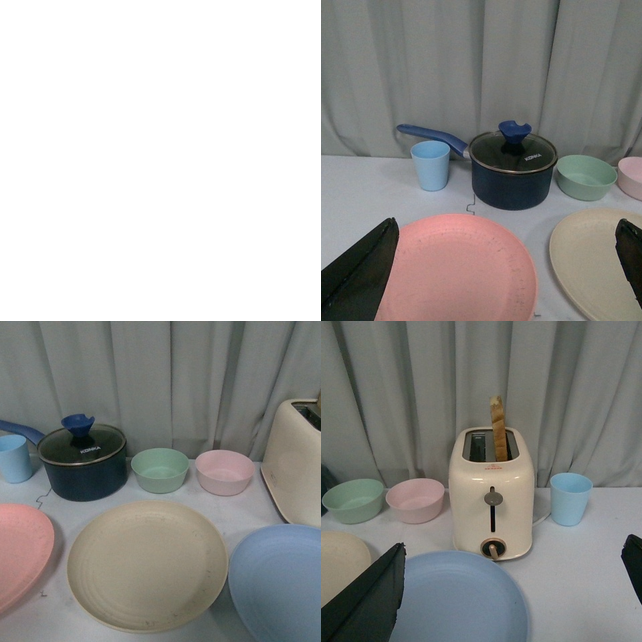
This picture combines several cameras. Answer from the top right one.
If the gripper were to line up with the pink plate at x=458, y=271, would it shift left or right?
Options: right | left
left

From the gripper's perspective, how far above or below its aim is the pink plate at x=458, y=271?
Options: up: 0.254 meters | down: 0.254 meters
down: 0.254 meters

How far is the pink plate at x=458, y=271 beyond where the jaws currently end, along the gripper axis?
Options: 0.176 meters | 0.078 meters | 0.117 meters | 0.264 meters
0.176 meters

